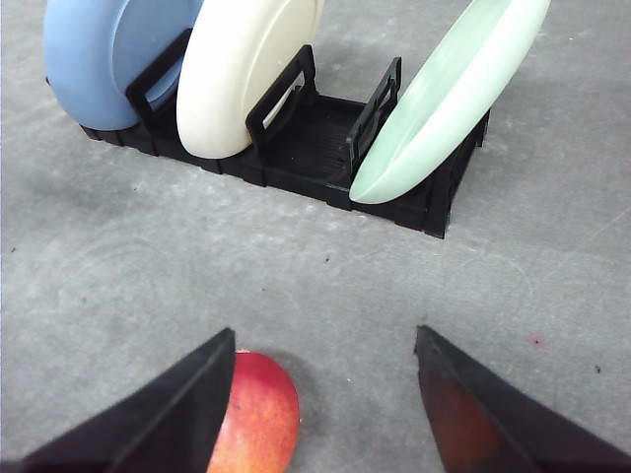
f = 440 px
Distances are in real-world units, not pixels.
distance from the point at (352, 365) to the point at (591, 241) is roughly 7.8 inches
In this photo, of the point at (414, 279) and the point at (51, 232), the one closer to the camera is the point at (414, 279).
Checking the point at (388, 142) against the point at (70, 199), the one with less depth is the point at (388, 142).
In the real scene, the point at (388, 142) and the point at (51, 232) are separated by 12.7 inches, point to point.
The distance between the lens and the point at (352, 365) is 12.0 inches.
